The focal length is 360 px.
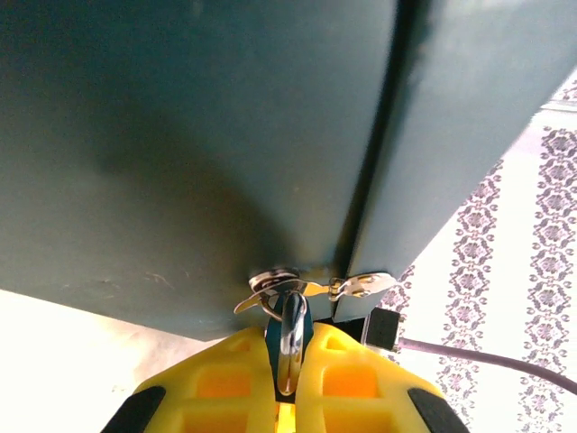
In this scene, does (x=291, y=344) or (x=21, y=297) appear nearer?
(x=291, y=344)

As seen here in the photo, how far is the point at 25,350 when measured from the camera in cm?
12.5

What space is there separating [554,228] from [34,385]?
2.591ft

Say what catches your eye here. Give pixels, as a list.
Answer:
- dark box (181, 135)

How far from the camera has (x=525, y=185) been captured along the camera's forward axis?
2.209 ft

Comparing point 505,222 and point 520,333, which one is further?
point 505,222

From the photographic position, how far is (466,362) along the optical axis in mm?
622

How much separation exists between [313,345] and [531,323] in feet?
2.327

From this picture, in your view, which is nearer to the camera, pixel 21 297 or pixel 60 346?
pixel 21 297

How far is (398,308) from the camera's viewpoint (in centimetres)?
65.9

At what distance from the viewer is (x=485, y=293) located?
64.2 cm

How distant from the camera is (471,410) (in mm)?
605

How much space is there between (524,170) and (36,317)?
0.796 meters

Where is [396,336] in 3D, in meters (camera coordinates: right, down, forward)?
(0.067, 0.069, 0.209)

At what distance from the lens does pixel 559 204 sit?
0.656 m

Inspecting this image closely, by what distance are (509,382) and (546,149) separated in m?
0.442

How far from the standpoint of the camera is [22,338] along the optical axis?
12.2 centimetres

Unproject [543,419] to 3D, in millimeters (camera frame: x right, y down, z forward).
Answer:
(436, 333, 587)
